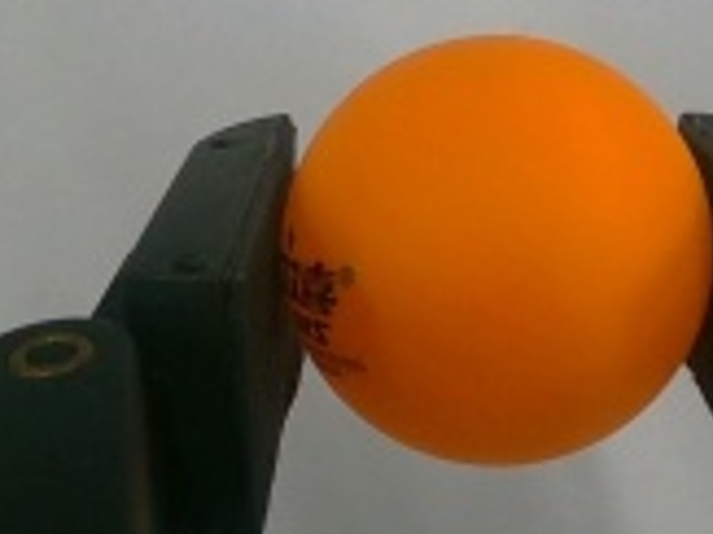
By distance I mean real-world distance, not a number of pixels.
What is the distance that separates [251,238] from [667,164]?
4.0 cm

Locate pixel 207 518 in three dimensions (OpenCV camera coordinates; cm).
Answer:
(-1.2, 2.1, 8.3)

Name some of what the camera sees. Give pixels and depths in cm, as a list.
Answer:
- ball (492, 242): 8.3 cm

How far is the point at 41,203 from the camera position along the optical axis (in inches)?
7.58

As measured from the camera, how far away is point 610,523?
0.172 meters

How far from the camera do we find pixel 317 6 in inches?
7.40

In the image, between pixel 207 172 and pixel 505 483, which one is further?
pixel 505 483

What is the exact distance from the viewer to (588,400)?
0.284 ft

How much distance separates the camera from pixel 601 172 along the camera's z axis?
85 millimetres

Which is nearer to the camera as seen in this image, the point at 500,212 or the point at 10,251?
the point at 500,212

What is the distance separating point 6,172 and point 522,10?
0.108m

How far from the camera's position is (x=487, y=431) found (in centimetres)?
8.9

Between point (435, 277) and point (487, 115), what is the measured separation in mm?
16

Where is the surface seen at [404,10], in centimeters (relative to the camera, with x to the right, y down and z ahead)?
(1.0, -5.1, 18.5)

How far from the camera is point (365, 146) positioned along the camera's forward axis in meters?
0.090

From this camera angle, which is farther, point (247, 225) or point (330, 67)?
point (330, 67)

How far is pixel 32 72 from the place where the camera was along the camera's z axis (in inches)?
7.69

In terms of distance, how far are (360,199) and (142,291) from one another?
0.074 feet
